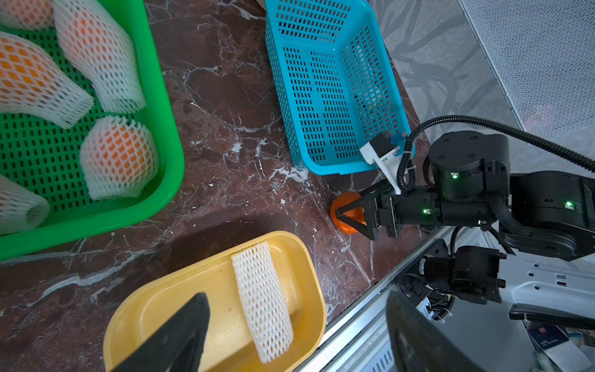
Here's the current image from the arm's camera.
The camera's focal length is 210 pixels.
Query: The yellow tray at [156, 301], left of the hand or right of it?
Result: I'm going with left.
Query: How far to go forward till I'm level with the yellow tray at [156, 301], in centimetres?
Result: Approximately 12 centimetres.
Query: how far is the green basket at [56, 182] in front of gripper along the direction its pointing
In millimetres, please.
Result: 172 millimetres forward.
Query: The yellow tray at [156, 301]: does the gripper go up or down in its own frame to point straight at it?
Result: In the end effector's frame, the vertical direction toward the yellow tray at [156, 301] is down.
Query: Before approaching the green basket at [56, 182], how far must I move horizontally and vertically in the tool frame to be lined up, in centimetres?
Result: The gripper should go 30 centimetres to the left and 3 centimetres down.
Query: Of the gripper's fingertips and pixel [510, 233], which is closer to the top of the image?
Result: Pixel [510, 233] is nearer the top of the image than the gripper's fingertips.
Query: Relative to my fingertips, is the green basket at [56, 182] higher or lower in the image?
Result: The green basket at [56, 182] is higher in the image.
